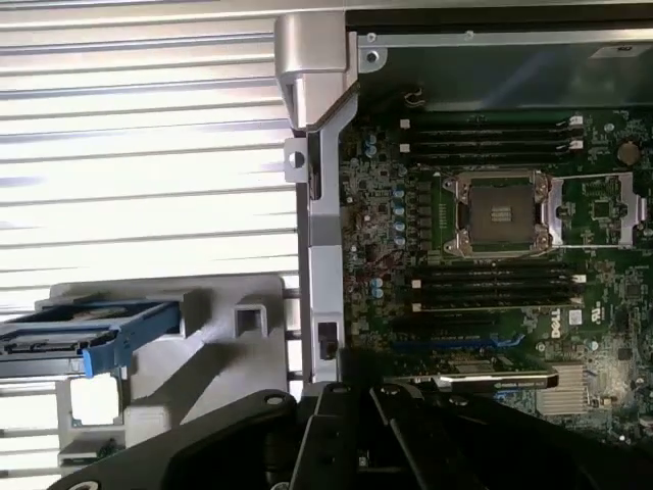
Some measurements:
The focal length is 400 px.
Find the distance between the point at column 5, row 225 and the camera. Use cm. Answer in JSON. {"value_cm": 37.8}
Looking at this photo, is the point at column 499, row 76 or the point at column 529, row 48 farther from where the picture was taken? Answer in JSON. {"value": "point at column 499, row 76"}
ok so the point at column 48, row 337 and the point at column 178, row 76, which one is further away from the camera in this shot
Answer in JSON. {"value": "point at column 178, row 76"}
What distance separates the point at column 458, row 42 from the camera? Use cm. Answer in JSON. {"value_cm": 20.4}
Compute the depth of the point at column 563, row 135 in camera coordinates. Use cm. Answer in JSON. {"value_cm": 34.5}
